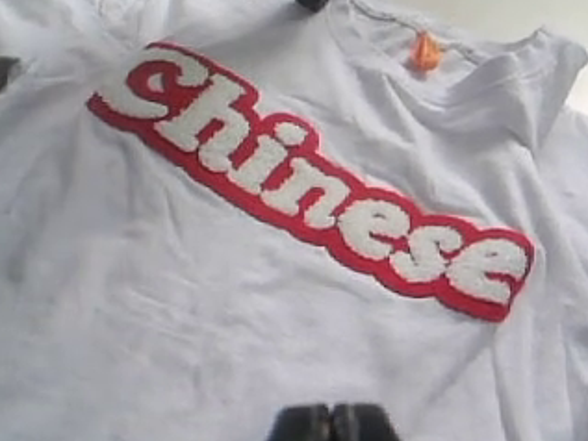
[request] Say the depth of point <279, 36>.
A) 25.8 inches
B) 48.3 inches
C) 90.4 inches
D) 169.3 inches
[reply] A
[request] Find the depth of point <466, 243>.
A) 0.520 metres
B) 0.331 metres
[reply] A
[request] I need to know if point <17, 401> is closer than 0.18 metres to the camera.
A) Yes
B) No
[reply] B
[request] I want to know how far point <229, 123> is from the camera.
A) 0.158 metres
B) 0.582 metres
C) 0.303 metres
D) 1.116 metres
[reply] B
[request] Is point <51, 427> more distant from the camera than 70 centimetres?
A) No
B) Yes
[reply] A
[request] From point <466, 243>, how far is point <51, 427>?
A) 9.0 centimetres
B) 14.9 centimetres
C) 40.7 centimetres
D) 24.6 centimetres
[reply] D
